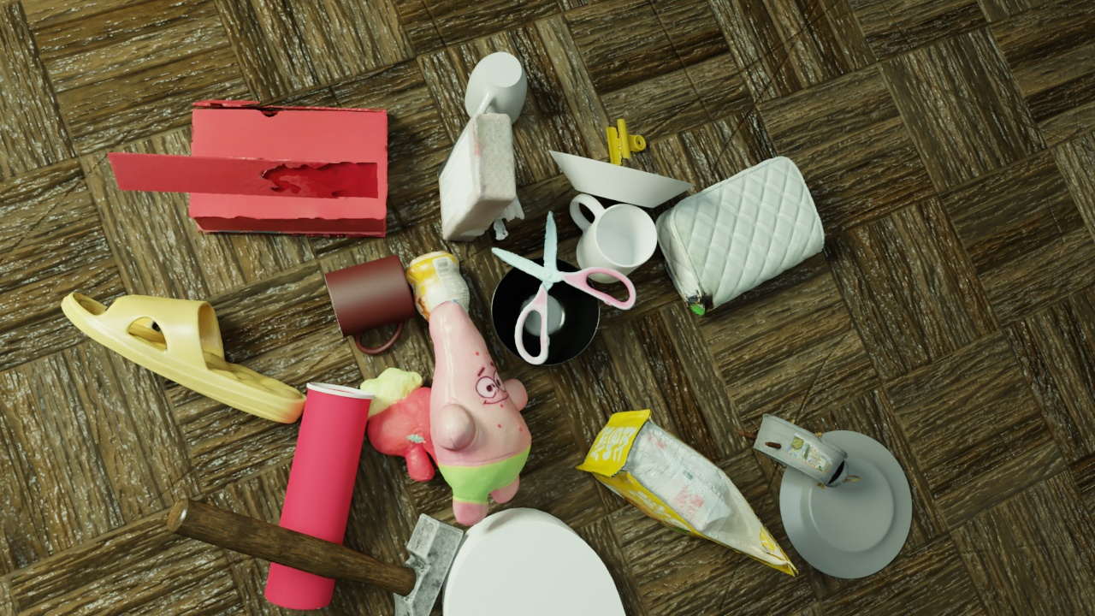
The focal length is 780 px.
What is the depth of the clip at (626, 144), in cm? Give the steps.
Edge pixels: (609, 161), (643, 137)
True size ≈ 5.2 cm
Size in the image = sqrt((643 - 609)^2 + (161 - 137)^2) = 42 px
Depth = focal length * true size / size in the image = 780 * 5.2 / 42 = 96.6 cm
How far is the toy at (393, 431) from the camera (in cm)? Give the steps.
Edge pixels: (407, 371), (416, 481)
True size ≈ 12.3 cm
Size in the image = sqrt((416 - 407)^2 + (481 - 371)^2) = 110 px
Depth = focal length * true size / size in the image = 780 * 12.3 / 110 = 87.2 cm
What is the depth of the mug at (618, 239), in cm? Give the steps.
Edge pixels: (577, 245), (656, 245)
True size ≈ 9.4 cm
Size in the image = 656 - 577 = 79 px
Depth = focal length * true size / size in the image = 780 * 9.4 / 79 = 92.8 cm
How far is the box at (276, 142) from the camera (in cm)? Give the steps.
Edge pixels: (191, 154), (388, 159)
True size ≈ 24.8 cm
Size in the image = sqrt((388 - 191)^2 + (159 - 154)^2) = 197 px
Depth = focal length * true size / size in the image = 780 * 24.8 / 197 = 98.2 cm
